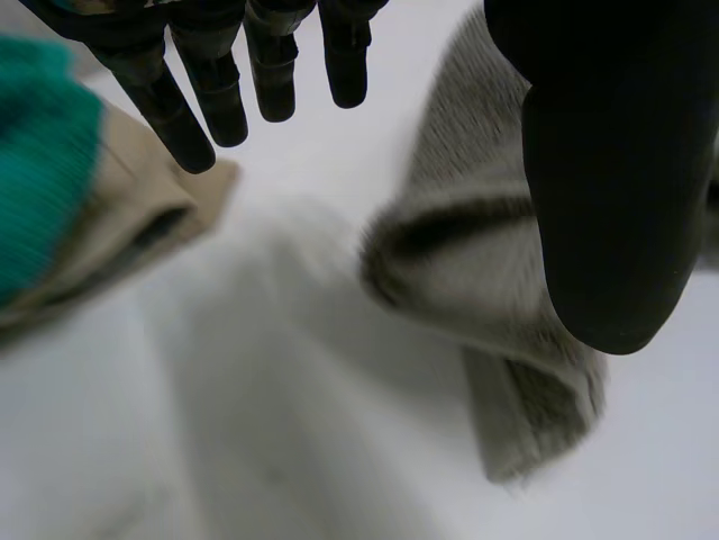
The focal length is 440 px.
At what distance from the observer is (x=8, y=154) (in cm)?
18.4

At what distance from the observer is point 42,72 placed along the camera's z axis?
0.647ft

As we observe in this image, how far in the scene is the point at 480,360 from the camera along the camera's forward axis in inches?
6.78

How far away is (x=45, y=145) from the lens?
0.19 meters

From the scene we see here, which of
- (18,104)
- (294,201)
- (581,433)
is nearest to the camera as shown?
(581,433)

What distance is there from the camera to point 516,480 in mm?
145

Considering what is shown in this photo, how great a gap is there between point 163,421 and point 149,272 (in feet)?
0.29

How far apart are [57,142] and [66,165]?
0.01 meters

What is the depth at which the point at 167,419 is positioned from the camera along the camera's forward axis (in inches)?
6.94

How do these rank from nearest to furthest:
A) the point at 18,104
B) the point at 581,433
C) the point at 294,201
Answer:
1. the point at 581,433
2. the point at 18,104
3. the point at 294,201

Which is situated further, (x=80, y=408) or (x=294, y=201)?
(x=294, y=201)

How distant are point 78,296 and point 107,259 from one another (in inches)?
0.97

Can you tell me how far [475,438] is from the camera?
0.500 ft

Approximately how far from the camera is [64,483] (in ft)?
0.54

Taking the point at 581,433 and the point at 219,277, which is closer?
the point at 581,433

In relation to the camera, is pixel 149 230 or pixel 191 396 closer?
pixel 191 396

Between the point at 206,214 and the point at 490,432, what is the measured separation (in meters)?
0.19

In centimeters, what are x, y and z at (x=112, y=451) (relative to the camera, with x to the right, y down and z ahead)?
(-9.6, 6.9, 17.0)

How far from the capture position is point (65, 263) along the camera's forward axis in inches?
8.17

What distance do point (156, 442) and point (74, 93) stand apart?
6.33 inches

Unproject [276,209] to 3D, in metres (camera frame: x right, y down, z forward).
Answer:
(-0.049, -0.037, 0.257)

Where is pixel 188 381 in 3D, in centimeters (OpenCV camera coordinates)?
(-7.3, 4.6, 18.6)

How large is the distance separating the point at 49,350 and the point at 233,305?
0.09 meters
